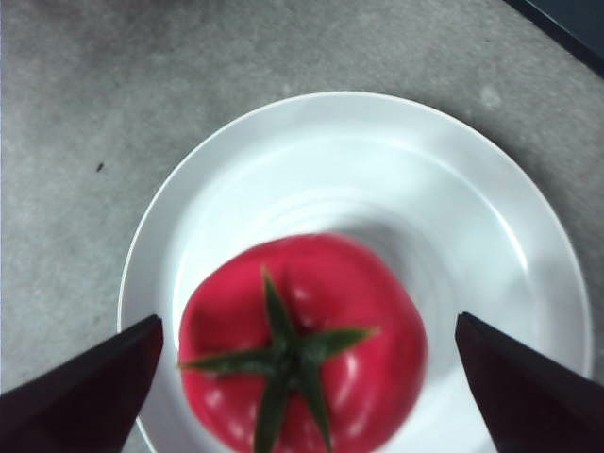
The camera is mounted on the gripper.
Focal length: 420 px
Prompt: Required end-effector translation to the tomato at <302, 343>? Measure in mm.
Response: The tomato at <302, 343> is 3 mm left, 6 mm down and 1 mm forward.

